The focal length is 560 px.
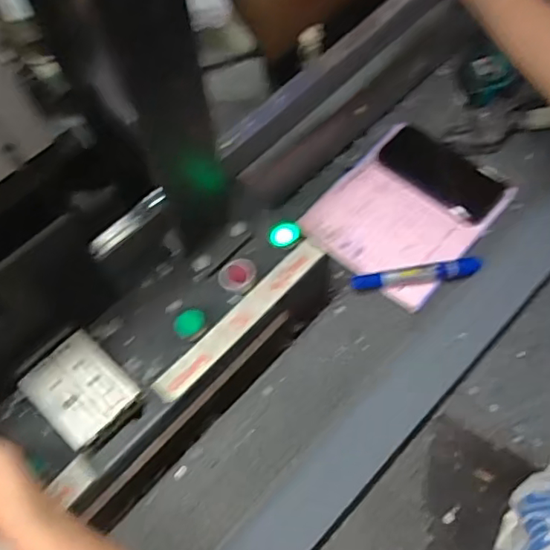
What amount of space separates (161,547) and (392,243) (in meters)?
0.373

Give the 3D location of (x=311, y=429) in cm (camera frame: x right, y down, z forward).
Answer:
(3.4, 14.5, 52.7)

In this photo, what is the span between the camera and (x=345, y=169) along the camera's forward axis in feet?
2.166

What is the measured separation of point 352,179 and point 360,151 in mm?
48

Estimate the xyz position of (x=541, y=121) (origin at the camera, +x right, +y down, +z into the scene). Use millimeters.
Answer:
(314, -181, 660)

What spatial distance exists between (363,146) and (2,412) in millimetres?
476

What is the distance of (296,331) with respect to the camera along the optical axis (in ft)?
1.865

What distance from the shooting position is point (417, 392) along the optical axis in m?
0.538

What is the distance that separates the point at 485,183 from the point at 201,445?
422 millimetres

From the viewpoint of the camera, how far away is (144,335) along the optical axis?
1.598 ft

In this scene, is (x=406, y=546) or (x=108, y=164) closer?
(x=406, y=546)

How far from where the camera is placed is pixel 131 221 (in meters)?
0.489

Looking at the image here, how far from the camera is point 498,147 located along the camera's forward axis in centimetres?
64.9

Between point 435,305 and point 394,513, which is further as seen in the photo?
point 435,305

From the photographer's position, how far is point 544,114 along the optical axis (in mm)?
658

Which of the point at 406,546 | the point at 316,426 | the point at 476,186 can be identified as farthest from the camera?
the point at 476,186

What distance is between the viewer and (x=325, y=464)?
510 millimetres

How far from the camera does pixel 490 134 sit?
65.4 centimetres

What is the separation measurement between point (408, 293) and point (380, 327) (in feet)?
0.153

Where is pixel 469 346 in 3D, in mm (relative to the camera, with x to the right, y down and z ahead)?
(191, 70, 550)

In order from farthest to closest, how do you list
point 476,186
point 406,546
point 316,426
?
point 476,186 > point 316,426 > point 406,546

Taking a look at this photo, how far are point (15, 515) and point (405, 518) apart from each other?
31.6 cm

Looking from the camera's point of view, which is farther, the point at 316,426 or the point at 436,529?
the point at 316,426
